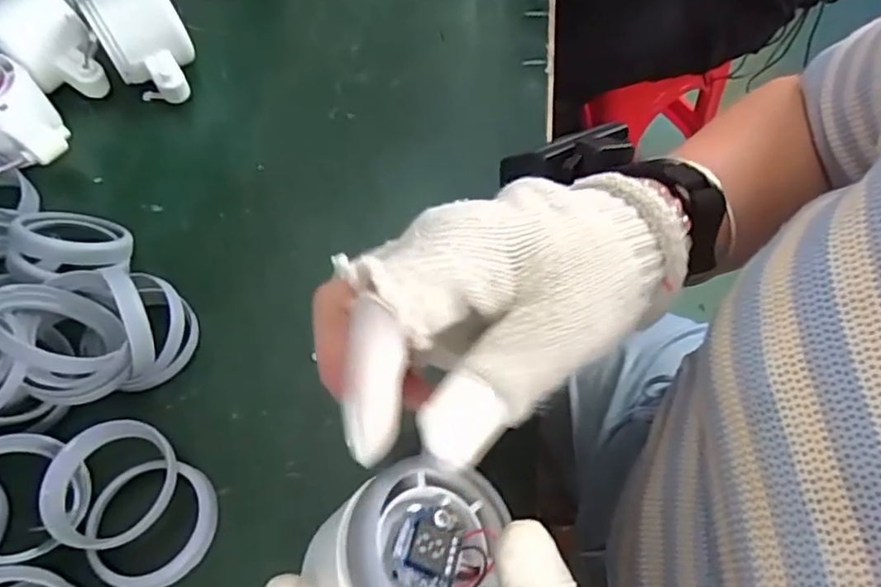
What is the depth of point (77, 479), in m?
0.30
